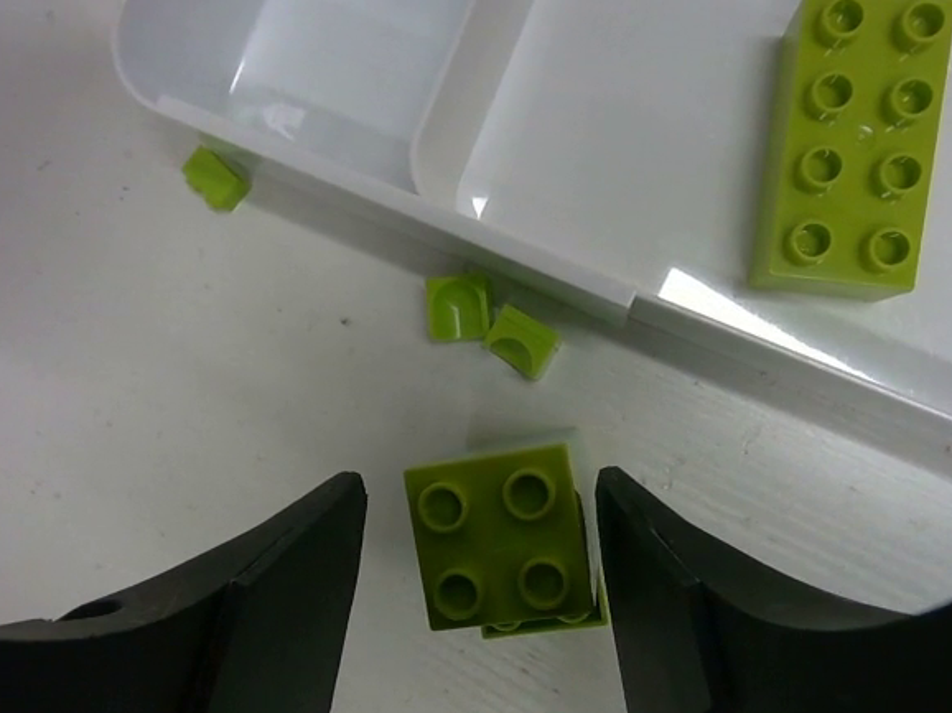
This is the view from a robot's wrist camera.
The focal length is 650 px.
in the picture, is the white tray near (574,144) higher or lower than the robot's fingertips In the picture, the white tray near (574,144) appears higher than the robot's fingertips.
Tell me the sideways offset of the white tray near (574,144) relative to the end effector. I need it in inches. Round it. 1 in right, approximately.
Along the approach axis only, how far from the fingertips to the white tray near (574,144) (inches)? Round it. I'd say 3 in.
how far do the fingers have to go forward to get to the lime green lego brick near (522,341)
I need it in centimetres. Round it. 3 cm from the fingertips.
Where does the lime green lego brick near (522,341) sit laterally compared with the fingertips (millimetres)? Maybe 11 mm right.
